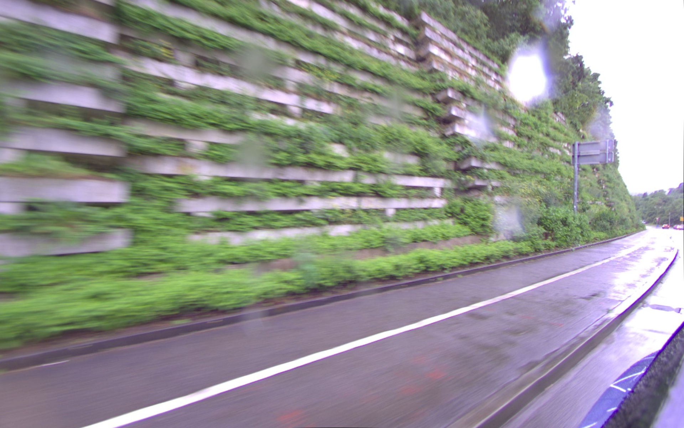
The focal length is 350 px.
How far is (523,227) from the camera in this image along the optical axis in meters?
11.4

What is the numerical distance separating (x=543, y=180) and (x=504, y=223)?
5725mm

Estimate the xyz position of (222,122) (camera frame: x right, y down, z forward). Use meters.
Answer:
(-2.06, -1.50, 6.30)

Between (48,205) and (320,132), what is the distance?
4945 mm

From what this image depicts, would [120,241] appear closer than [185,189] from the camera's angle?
Yes

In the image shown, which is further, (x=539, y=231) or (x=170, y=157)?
(x=539, y=231)

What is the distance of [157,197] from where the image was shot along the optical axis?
17.3ft

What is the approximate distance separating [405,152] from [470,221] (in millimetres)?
2962

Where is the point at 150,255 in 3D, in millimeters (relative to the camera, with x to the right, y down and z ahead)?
(-2384, 560, 4501)

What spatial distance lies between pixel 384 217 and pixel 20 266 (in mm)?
6722

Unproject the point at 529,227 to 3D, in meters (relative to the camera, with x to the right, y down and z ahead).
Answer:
(6.11, 0.54, 11.25)

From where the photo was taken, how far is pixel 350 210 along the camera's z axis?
7.86 metres

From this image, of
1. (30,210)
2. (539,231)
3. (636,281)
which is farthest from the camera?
(539,231)

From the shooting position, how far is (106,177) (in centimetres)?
477

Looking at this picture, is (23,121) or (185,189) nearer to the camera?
(23,121)

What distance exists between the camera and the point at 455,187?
467 inches

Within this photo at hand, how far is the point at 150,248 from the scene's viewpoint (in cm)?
462

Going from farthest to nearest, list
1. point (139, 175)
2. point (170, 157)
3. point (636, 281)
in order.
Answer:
point (636, 281) > point (170, 157) > point (139, 175)

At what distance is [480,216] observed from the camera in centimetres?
1067

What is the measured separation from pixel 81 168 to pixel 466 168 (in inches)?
427

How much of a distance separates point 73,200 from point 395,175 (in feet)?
22.1

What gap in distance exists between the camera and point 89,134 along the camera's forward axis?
4446 mm

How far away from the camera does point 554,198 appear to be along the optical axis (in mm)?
15119
